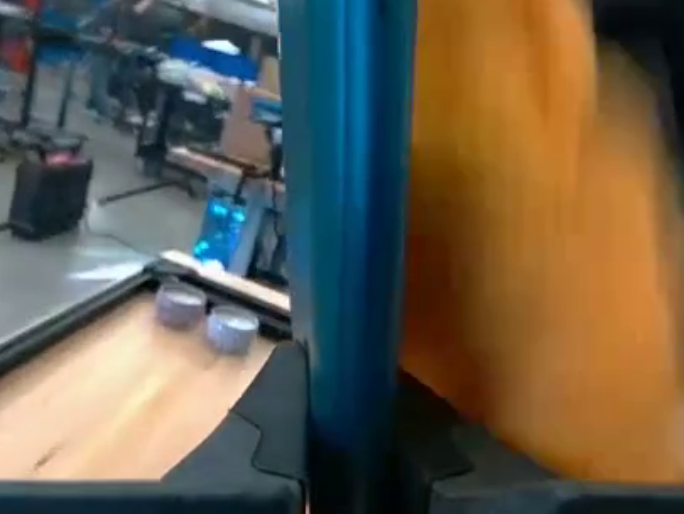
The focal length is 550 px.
Input: So how much further back is the surface at x=190, y=92 than the surface at x=326, y=131, then (inches)?
Output: 153.7
Input: For this image, is the surface at x=365, y=283 less than 1 inch away from the camera? Return a boolean.
Output: false
Input: How far into the scene is the cloth at x=539, y=218, counting from the camera (inches)?
Output: 3.8
